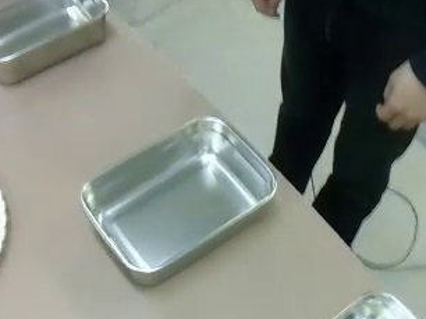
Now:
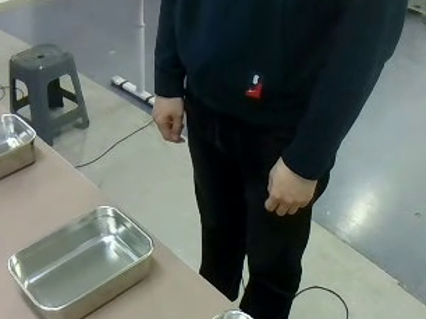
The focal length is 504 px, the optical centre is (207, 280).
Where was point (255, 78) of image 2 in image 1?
out of view
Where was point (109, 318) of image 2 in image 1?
[212, 273]
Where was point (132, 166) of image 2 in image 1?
[191, 29]
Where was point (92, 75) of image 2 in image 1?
out of view
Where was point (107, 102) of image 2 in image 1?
out of view
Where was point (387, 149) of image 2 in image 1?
out of view
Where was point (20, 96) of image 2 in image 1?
out of view
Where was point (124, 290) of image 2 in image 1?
[231, 235]
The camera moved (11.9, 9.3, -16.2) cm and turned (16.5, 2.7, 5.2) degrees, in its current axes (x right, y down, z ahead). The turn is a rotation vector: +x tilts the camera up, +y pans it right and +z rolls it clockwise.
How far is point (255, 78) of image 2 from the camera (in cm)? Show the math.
Same point in image 1: out of view, so can't triangulate
Estimated depth ≈ 84.2 cm
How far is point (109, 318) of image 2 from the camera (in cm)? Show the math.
Same point in image 1: (212, 273)
Lens distortion: small
With the camera's turn undone = (212, 273) rotated by (-16.5, -2.7, -5.2) degrees = (194, 422)
Disparity in y = 422 − 318 = 104 px
Pixels from centre = 422 − 280 = 142 px
Depth = (focal length × move down − pixels from centre × move ahead) ÷ disparity = (504 × 9.3 − 142 × (-16.2)) ÷ 104 = (4687.2 − (-2300.4)) ÷ 104 = 6987.6 ÷ 104 = 67.2 cm
